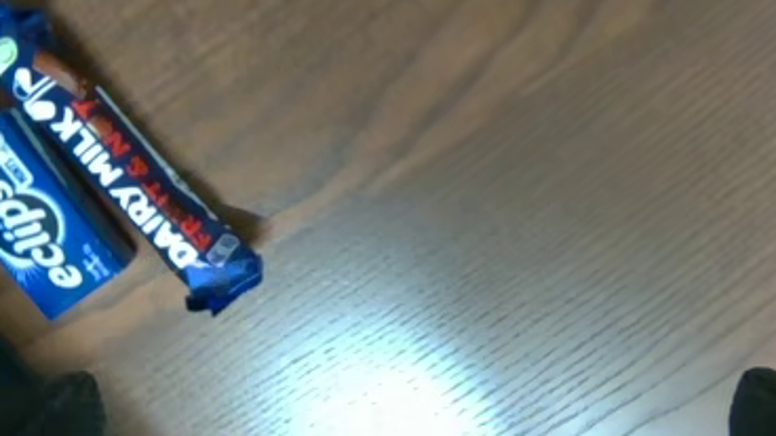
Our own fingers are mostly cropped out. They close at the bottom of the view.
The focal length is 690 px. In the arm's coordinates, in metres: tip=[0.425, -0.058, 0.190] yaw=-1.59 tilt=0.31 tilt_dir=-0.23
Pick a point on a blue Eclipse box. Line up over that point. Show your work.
Blue Eclipse box: pixel (43, 228)
Going straight down, the gripper lands at: (381, 195)
Offset right in the image ≈ -0.132 m
Offset up in the image ≈ -0.009 m
Image right, in the arm's axes = (cos(yaw), sin(yaw)) = (cos(-1.59), sin(-1.59)) = (-0.019, -1.000)
Image up, in the arm's axes = (-sin(yaw), cos(yaw)) = (1.000, -0.019)
Move = offset right × image right + offset up × image up = -0.132 × (-0.019, -1.000) + (-0.009) × (1.000, -0.019) = (-0.006, 0.132) m
Target = tip + move = (0.425, -0.058) + (-0.006, 0.132) = (0.419, 0.074) m
Distance to move = √((-0.006)² + 0.132²) = 0.132 m
Already lined up (within 0.02 m)? 0.132 ≥ 0.02, so no
